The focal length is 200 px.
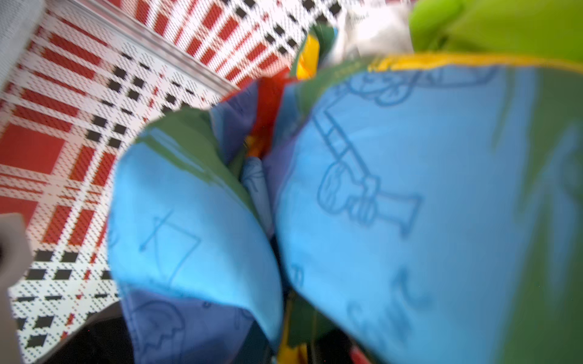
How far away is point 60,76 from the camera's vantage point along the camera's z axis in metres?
0.395

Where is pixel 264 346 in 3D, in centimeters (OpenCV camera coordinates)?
(-0.9, 4.7, 6.1)

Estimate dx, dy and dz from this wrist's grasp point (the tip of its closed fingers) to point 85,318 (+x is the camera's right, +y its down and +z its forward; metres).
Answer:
(-0.434, 0.222, 0.329)

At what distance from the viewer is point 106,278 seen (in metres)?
0.442

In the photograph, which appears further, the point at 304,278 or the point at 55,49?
the point at 55,49

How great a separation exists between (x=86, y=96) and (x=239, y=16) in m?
0.349

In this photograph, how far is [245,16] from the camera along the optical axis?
385 millimetres

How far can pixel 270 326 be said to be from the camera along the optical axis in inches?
2.63

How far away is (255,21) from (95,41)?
1.121 ft

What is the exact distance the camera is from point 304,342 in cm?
6.4

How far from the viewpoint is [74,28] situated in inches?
15.94

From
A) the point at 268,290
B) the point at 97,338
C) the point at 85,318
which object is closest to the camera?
the point at 268,290

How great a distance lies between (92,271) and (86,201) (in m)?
0.137

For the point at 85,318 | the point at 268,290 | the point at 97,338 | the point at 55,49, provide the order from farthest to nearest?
the point at 85,318, the point at 55,49, the point at 97,338, the point at 268,290

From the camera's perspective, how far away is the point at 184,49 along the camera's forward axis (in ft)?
1.638

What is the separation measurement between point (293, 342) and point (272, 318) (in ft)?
0.034

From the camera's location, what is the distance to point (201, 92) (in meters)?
0.563

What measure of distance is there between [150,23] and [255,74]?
24.0cm

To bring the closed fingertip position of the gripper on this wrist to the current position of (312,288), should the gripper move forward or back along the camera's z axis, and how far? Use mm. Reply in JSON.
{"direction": "back", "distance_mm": 25}

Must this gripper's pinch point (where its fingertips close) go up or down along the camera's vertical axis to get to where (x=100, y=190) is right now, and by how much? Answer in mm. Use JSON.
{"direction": "up", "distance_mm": 25}

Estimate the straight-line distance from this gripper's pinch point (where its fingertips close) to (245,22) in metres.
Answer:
0.462

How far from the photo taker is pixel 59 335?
39.9cm

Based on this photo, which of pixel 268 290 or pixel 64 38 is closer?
pixel 268 290

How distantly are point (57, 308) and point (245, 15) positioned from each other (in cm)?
64.1

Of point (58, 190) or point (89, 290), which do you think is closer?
point (58, 190)

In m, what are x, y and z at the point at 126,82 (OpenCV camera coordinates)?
(-0.381, -0.203, 0.459)

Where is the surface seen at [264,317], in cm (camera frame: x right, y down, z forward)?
(-1.0, 4.3, 6.7)
